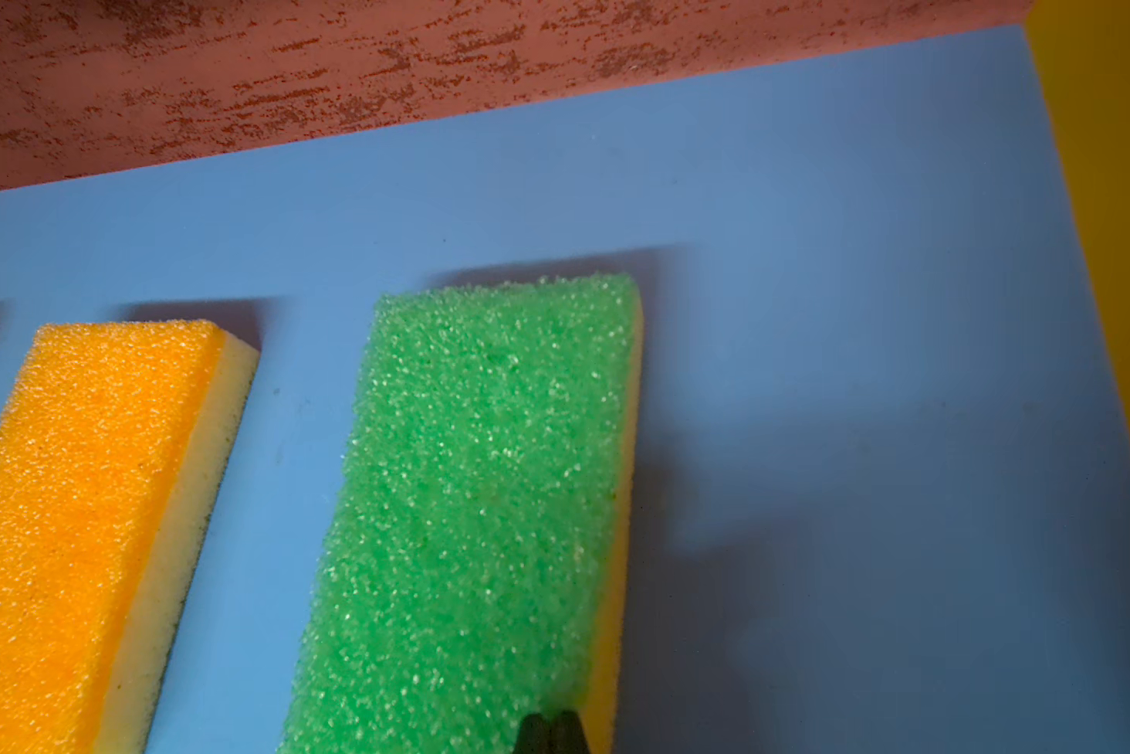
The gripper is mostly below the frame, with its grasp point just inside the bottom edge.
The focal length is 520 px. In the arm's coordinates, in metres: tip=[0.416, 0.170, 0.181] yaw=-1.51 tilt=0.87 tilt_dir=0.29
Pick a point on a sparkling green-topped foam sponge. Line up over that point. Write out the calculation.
Sparkling green-topped foam sponge: at (465, 626)
Going straight down, the gripper lands at: (563, 733)
Error right in the image ≈ -0.014 m
Error up in the image ≈ 0.020 m
Image right, in the arm's axes = (cos(yaw), sin(yaw)) = (cos(-1.51), sin(-1.51)) = (0.061, -0.998)
Image up, in the arm's axes = (-sin(yaw), cos(yaw)) = (0.998, 0.061)
Move = error right * image right + error up * image up = -0.014 * (0.061, -0.998) + 0.020 * (0.998, 0.061) = (0.019, 0.015) m
Target = tip + move = (0.416, 0.170) + (0.019, 0.015) = (0.435, 0.185) m
Distance to move = sqrt(0.019^2 + 0.015^2) = 0.024 m
Already lined up (within 0.02 m)? 0.024 >= 0.02, so no
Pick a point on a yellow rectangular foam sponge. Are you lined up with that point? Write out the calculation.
Yellow rectangular foam sponge: at (22, 690)
Going straight down, the gripper lands at: (563, 733)
Error right in the image ≈ -0.133 m
Error up in the image ≈ 0.009 m
Image right, in the arm's axes = (cos(yaw), sin(yaw)) = (cos(-1.51), sin(-1.51)) = (0.061, -0.998)
Image up, in the arm's axes = (-sin(yaw), cos(yaw)) = (0.998, 0.061)
Move = error right * image right + error up * image up = -0.133 * (0.061, -0.998) + 0.009 * (0.998, 0.061) = (0.001, 0.133) m
Target = tip + move = (0.416, 0.170) + (0.001, 0.133) = (0.417, 0.303) m
Distance to move = sqrt(0.001^2 + 0.133^2) = 0.133 m
Lined up (within 0.02 m)? 0.133 >= 0.02, so no
